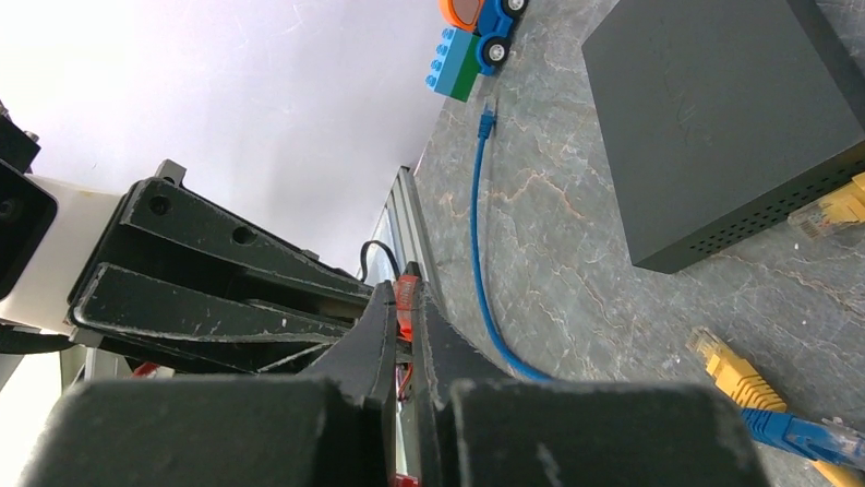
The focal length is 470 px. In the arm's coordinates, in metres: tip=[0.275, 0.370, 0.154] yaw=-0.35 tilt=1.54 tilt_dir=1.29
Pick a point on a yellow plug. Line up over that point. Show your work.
Yellow plug: at (745, 388)
Spot straight below the gripper: (710, 355)
Gap right in the picture ≈ 0.009 m
Gap up in the picture ≈ -0.017 m
Picture right, in the arm's axes = (cos(yaw), sin(yaw)) = (cos(-0.35), sin(-0.35)) = (0.939, -0.343)
Picture up, in the arm's axes = (-sin(yaw), cos(yaw)) = (0.343, 0.939)
Move = gap right × picture right + gap up × picture up = 0.009 × (0.939, -0.343) + (-0.017) × (0.343, 0.939) = (0.003, -0.019) m
Target = tip + move = (0.275, 0.370) + (0.003, -0.019) = (0.278, 0.351) m
Distance to move = √(0.003² + (-0.019)²) = 0.019 m
Lined up before the move (within 0.02 m)? 0.019 < 0.02, so yes
